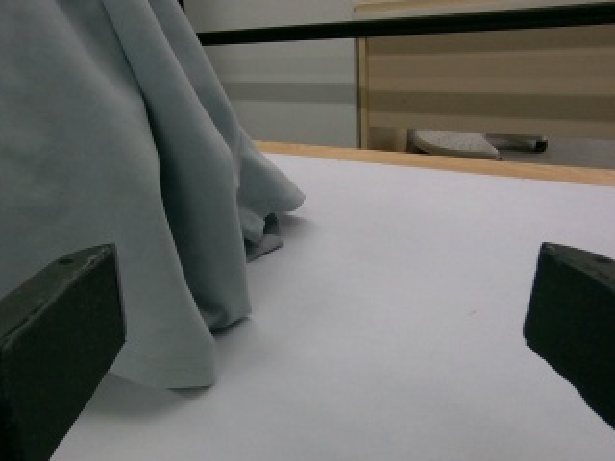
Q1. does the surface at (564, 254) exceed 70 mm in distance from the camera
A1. yes

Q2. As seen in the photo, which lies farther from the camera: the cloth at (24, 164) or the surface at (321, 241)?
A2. surface at (321, 241)

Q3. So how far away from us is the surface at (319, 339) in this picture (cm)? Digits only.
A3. 25.5

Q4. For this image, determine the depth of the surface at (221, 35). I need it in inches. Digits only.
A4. 53.6

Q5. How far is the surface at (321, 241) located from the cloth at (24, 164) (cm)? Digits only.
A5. 22.4

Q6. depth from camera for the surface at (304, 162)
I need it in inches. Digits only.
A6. 20.3

